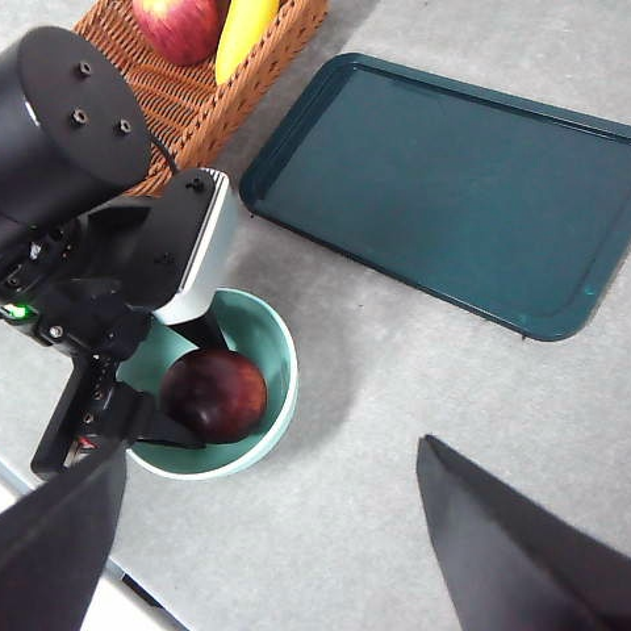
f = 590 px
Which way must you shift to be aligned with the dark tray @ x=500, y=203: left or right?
right
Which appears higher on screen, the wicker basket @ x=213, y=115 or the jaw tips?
the wicker basket @ x=213, y=115
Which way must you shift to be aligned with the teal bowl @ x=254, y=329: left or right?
left
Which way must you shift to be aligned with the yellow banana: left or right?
left
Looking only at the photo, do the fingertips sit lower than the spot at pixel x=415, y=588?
no
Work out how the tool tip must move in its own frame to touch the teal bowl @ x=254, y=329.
left 0.010 m, down 0.073 m, forward 0.242 m
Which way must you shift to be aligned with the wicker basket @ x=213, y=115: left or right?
left
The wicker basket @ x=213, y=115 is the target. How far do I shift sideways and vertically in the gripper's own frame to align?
left 0.041 m, up 0.051 m
